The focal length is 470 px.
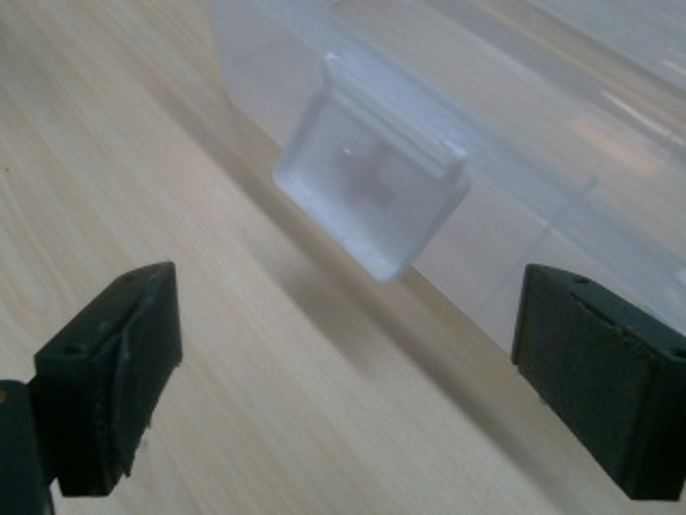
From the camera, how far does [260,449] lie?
191 mm

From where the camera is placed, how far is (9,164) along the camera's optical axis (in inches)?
9.88

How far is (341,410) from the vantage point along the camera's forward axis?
0.201 m

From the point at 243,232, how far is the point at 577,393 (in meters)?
0.182

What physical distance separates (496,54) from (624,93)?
0.262 ft

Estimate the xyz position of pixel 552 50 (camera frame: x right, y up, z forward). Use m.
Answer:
(0.135, 0.134, 0.313)

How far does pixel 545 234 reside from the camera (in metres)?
0.147

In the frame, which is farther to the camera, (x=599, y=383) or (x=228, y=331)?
(x=228, y=331)

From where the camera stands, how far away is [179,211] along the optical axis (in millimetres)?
242

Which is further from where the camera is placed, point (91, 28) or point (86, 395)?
point (91, 28)

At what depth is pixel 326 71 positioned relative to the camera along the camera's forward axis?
0.529ft

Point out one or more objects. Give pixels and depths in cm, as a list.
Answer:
- latch [371,194]: 17.5 cm

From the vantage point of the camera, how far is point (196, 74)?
0.943 ft

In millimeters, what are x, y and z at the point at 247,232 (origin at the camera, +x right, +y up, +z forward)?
(-50, 13, 238)

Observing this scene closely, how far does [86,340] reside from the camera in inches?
2.56

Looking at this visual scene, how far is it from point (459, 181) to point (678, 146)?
207 mm

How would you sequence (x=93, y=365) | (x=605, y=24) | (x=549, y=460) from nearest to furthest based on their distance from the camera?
(x=93, y=365) < (x=549, y=460) < (x=605, y=24)

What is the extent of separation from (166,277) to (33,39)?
31.0 cm
